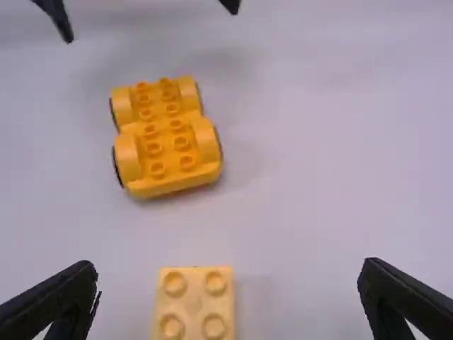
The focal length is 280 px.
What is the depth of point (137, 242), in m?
0.149
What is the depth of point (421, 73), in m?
0.251
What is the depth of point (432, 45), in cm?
28.4
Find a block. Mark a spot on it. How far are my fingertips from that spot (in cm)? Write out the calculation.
Where the fingertips would meet: pixel (229, 275), depth: about 9.5 cm
Block: pixel (194, 295), depth: about 11.2 cm
Ahead = object depth - fingertip depth = 11.2 - 9.5 = 1.7 cm
Right of the fingertips: about -1.4 cm
Down from the fingertips: about 1.4 cm
Total distance = sqrt(ahead^2 + right^2 + down^2) = sqrt(1.7^2 + (-1.4)^2 + 1.4^2) = 2.6 cm
